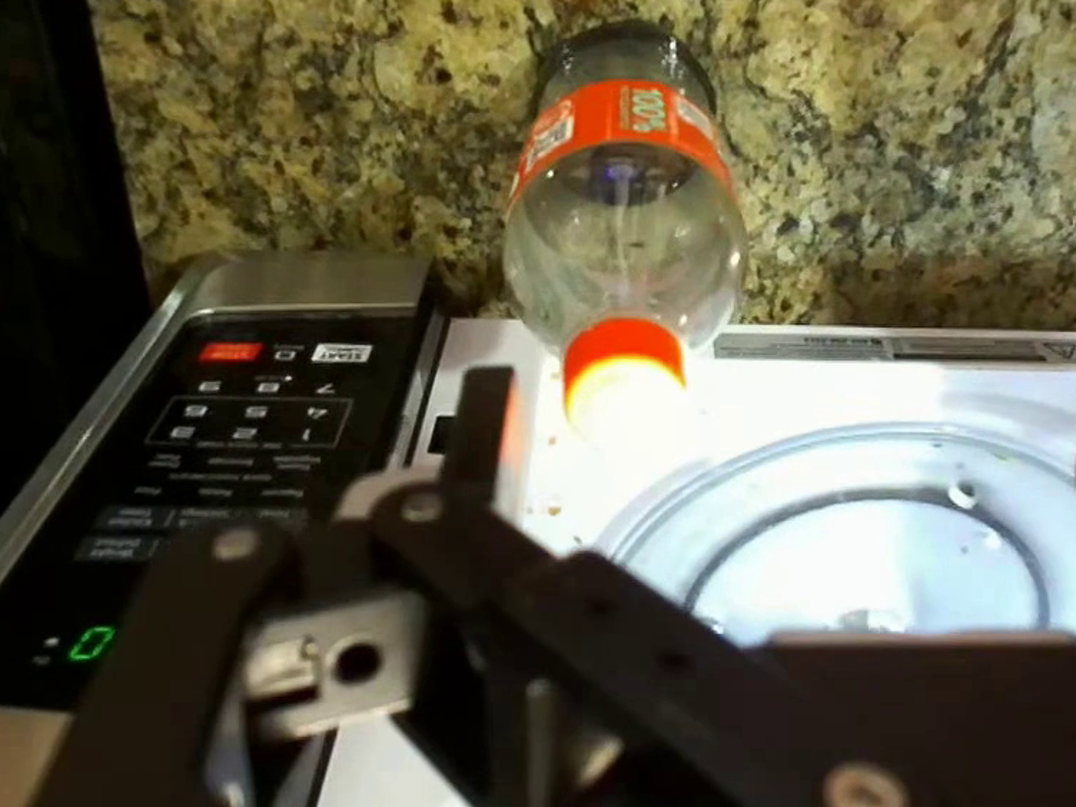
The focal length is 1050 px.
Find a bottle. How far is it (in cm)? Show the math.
Location: (621, 218)
Endpoints: (504, 255), (736, 202)
Size in the image = √((736 - 504)² + (255 - 202)²) = 238 px
Real size ≈ 6.8 cm
Depth = focal length × real size / size in the image = 1050 × 6.8 / 238 = 30.0 cm
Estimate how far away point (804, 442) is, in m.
0.438
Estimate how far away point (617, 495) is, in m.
0.456
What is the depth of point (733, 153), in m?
0.445
